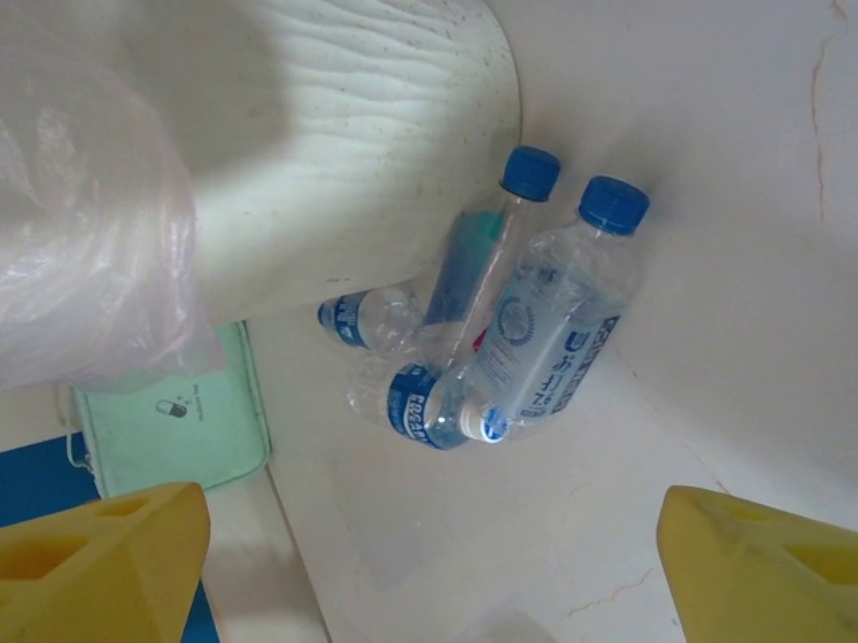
longest side of the blue-labelled bottle near (567, 294)	147 mm
the blue-labelled bottle near (567, 294) grasp width	62 mm
